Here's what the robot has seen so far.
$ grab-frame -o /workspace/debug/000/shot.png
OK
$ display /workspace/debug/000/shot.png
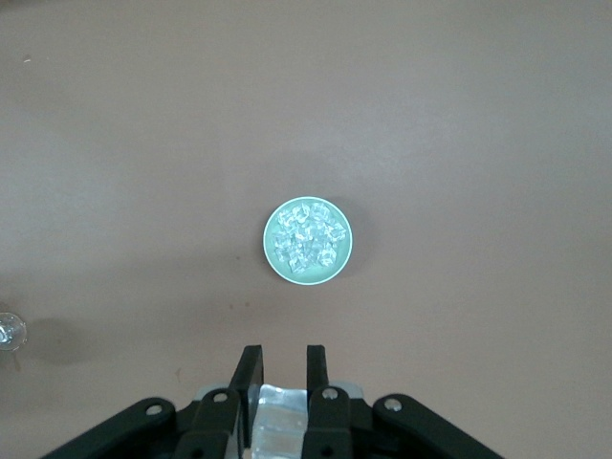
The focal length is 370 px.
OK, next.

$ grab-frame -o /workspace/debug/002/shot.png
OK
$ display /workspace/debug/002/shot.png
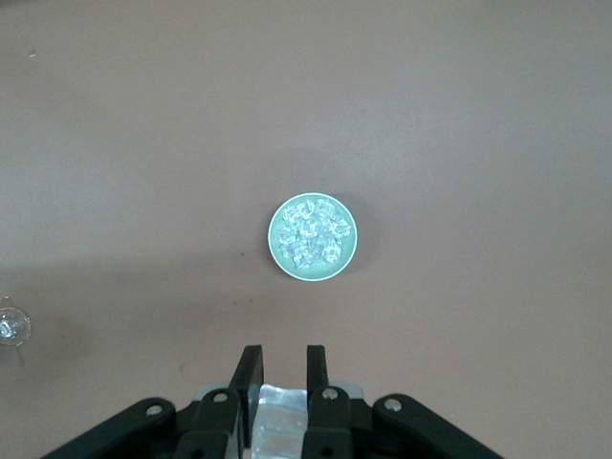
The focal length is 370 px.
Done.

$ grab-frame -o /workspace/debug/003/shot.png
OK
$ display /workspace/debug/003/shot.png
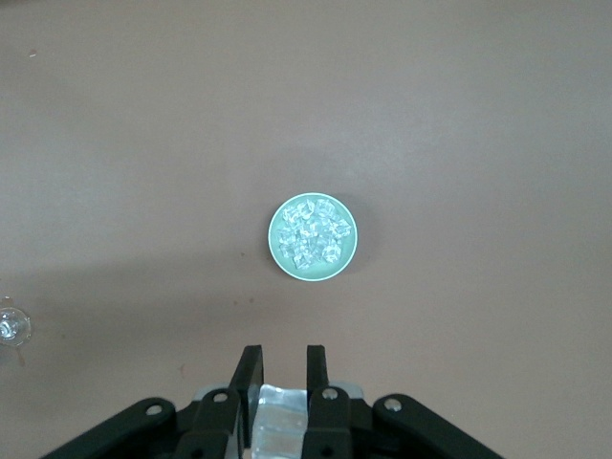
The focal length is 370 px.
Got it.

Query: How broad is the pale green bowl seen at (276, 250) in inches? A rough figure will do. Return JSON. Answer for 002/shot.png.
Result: {"estimate_in": 5}
